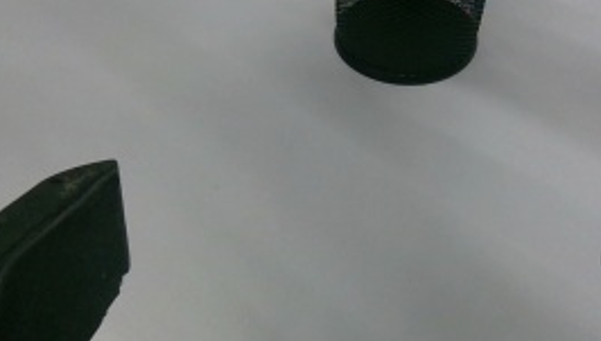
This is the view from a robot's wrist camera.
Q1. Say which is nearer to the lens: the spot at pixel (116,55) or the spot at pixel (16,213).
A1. The spot at pixel (16,213).

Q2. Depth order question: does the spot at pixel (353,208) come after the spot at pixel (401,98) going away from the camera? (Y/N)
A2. N.

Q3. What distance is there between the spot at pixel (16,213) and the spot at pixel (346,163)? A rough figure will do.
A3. 0.17 meters.

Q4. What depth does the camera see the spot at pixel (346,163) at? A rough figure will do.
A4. 0.23 meters.

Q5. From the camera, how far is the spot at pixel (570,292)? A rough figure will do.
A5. 0.19 meters.

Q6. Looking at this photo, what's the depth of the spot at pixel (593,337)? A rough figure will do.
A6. 0.17 meters.

